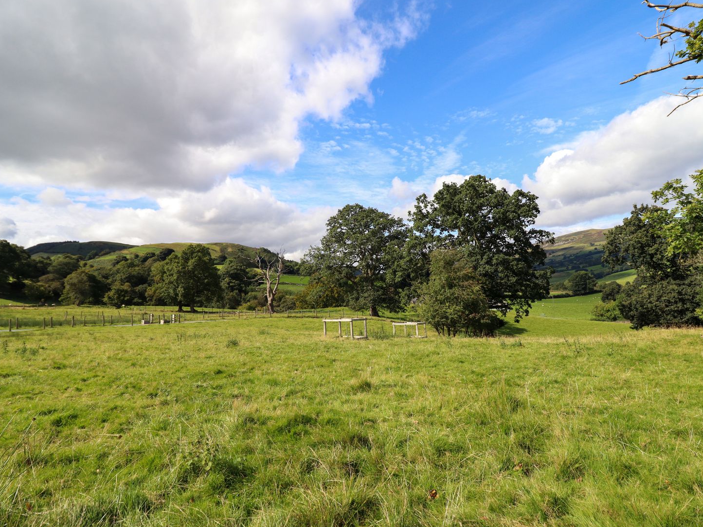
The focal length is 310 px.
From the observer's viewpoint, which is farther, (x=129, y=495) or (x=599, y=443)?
(x=599, y=443)

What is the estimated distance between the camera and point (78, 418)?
7274mm

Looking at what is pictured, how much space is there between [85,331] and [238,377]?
96.1 ft

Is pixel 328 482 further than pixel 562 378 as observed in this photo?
No

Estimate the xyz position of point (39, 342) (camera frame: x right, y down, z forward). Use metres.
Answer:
(-20.29, 5.18, 20.20)

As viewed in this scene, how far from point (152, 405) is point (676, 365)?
16.3 m

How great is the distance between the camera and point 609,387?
8214 millimetres

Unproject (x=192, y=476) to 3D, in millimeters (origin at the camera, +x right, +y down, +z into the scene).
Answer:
(-2259, 3034, 4449)

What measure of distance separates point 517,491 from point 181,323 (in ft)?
153

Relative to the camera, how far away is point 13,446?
5698mm

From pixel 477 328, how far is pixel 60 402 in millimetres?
25940

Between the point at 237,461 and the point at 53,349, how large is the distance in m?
19.5

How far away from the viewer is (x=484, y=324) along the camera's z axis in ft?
88.5

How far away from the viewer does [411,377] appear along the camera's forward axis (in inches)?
393

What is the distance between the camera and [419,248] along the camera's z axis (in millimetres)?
36211

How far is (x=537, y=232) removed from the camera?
1222 inches

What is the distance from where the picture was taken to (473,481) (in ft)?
13.4

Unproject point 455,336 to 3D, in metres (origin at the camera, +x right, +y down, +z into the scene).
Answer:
(7.65, 5.34, 22.94)

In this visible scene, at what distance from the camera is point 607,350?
12.8 metres

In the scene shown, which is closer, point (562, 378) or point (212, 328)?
point (562, 378)

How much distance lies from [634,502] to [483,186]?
108ft

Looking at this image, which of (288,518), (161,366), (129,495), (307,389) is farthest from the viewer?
(161,366)

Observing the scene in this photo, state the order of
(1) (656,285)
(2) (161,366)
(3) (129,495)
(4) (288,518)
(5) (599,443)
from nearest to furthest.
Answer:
(4) (288,518) < (3) (129,495) < (5) (599,443) < (2) (161,366) < (1) (656,285)
